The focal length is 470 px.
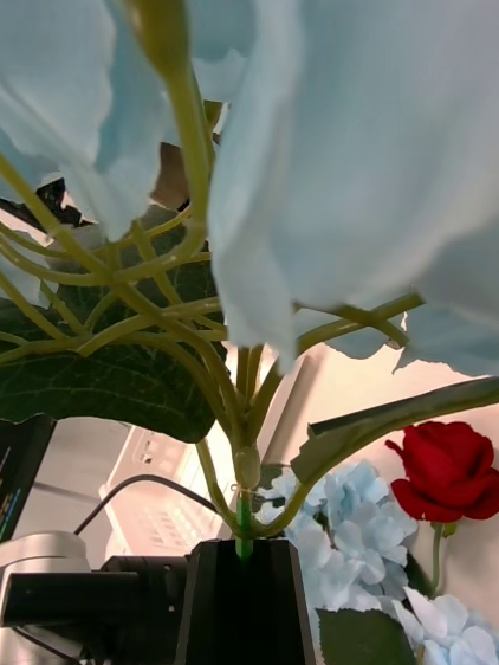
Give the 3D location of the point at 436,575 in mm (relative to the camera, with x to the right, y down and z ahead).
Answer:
(150, 194, 377)

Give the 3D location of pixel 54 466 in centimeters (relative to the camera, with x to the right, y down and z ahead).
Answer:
(-80.9, 55.8, 191.1)

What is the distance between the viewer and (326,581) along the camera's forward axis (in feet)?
1.229

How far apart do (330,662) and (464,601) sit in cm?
11.8

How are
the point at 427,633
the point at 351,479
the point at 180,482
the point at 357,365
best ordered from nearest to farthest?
the point at 427,633, the point at 351,479, the point at 357,365, the point at 180,482

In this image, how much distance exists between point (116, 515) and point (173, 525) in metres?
0.093

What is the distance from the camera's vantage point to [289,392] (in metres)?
0.626

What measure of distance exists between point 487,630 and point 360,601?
10.0cm

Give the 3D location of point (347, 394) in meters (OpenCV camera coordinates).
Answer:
(0.115, 0.073, 0.556)

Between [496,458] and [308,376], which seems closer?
[496,458]

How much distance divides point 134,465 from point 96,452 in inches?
54.10

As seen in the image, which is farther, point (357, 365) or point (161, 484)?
point (161, 484)

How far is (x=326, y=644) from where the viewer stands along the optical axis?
0.321 m

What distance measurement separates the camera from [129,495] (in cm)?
77.5

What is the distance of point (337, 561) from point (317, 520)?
47mm

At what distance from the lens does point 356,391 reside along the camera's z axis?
544 mm

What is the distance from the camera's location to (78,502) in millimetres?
1965

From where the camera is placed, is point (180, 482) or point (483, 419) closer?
point (483, 419)

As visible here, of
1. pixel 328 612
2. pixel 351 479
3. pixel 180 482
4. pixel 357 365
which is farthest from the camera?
pixel 180 482

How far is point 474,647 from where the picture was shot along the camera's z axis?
262 millimetres

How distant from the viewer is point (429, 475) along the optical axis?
0.360 m

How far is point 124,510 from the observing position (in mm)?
720

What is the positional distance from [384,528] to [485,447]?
0.397ft
